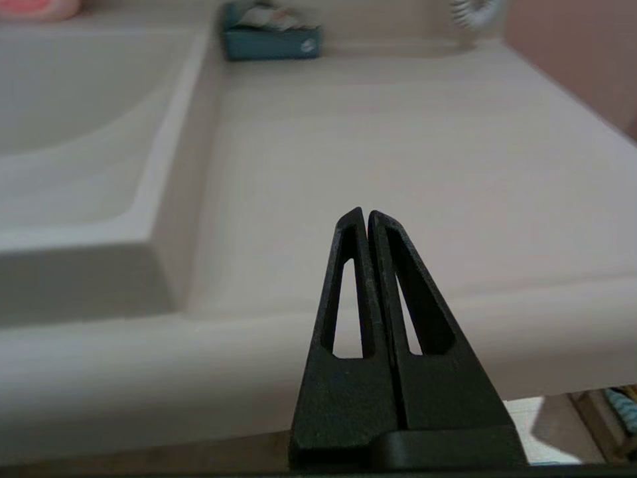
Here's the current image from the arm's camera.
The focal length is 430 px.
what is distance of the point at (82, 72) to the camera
It's roughly 43.5 cm from the lens.
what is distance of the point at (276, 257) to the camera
It's roughly 26.4 cm from the lens.
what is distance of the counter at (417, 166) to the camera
It's roughly 33.7 cm from the lens.
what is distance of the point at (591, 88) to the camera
It's roughly 65.2 cm from the lens.
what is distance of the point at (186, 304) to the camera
It's roughly 23.3 cm from the lens.
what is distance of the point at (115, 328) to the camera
It's roughly 21.9 cm from the lens.
